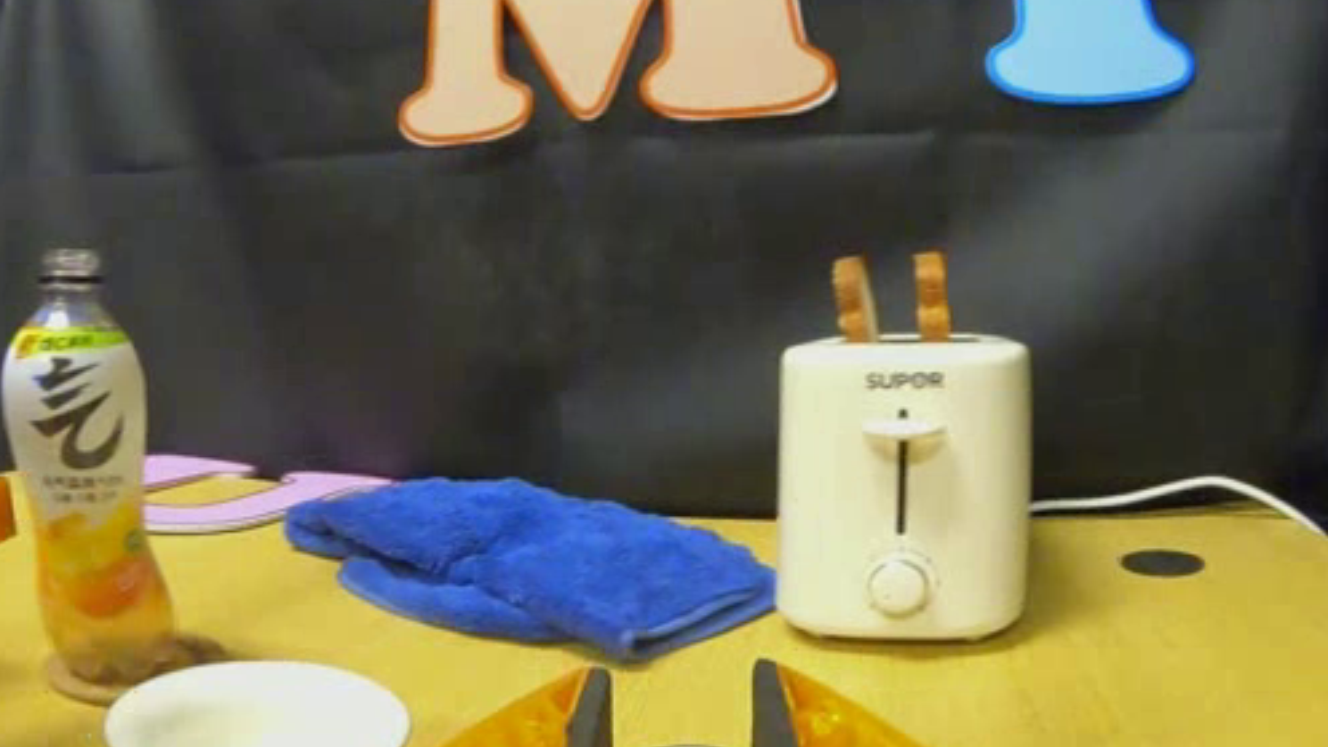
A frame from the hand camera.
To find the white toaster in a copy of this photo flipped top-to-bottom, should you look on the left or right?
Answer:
Right
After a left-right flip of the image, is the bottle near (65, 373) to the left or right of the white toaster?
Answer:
Right
